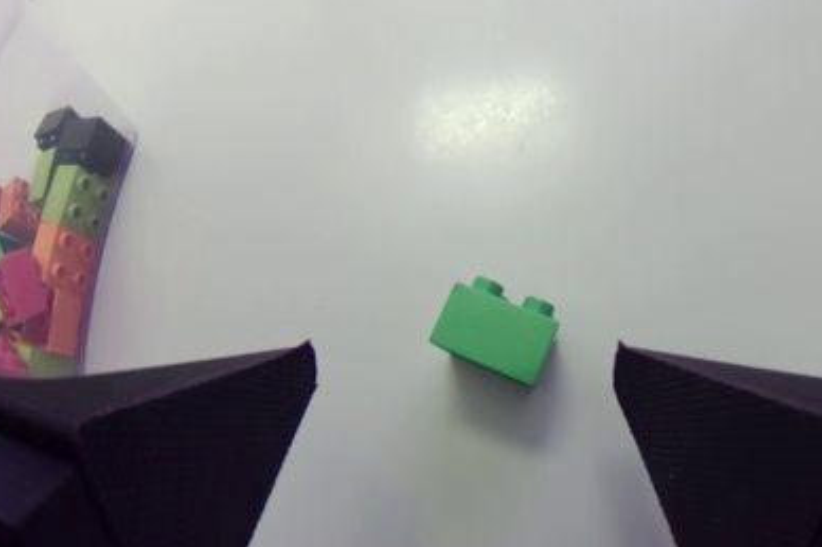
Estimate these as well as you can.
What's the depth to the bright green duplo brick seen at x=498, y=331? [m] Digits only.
0.130
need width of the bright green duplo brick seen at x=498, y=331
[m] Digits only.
0.020
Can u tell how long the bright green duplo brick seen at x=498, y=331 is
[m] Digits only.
0.032
